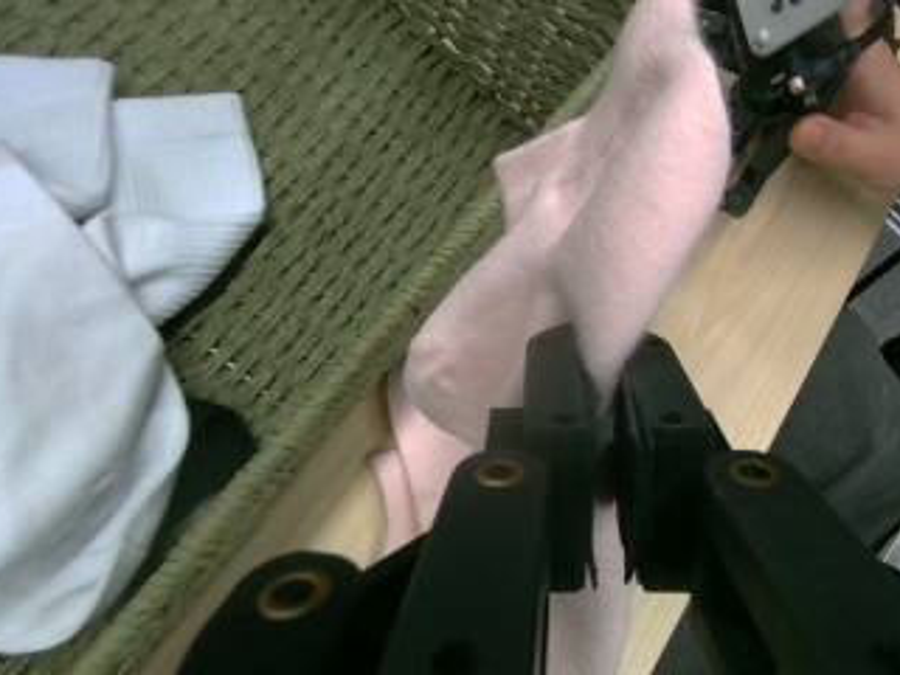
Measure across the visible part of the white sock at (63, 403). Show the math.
True size ≈ 14.6 cm
Opposite edges: (63, 212), (63, 639)
Size in pixels = 639 − 212 = 427 px
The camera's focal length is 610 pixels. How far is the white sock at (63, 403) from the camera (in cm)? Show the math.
Depth = focal length × true size ÷ size in pixels = 610 × 14.6 ÷ 427 = 20.9 cm
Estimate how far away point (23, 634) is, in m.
0.196
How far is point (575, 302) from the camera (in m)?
0.113
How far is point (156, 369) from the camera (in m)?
0.226
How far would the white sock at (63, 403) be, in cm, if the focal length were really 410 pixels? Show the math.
Depth = focal length × true size ÷ size in pixels = 410 × 14.6 ÷ 427 = 14.0 cm
